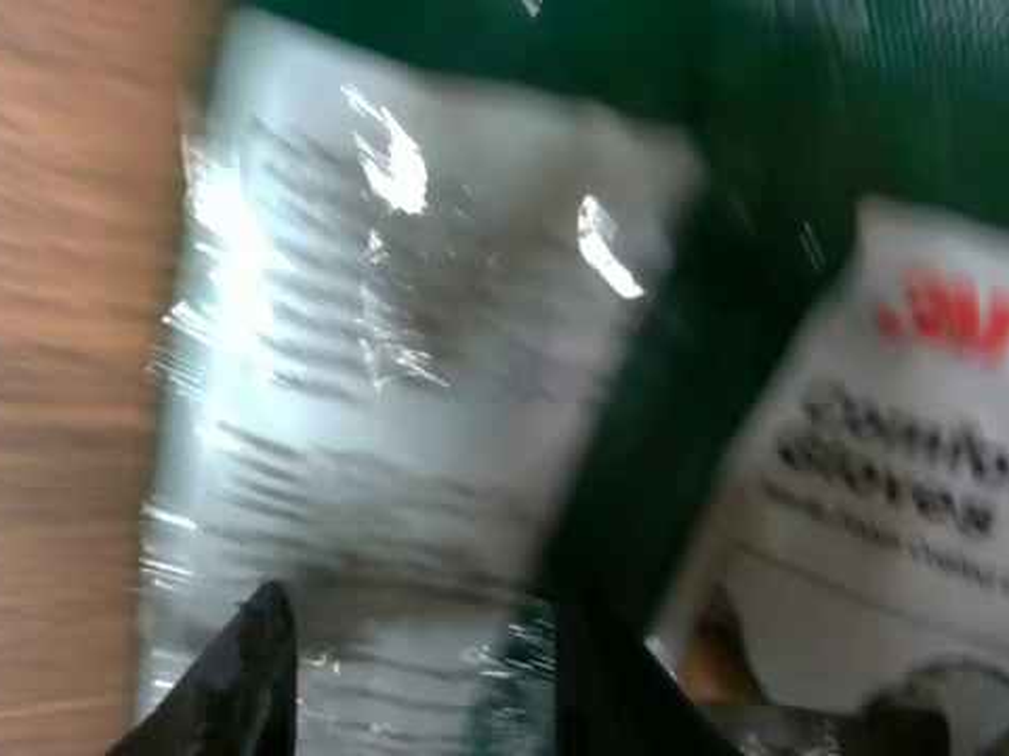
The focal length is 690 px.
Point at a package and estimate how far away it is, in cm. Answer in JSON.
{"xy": [434, 206], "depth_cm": 8.9}
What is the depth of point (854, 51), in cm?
9.7
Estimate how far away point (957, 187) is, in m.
0.105
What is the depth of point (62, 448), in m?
0.087
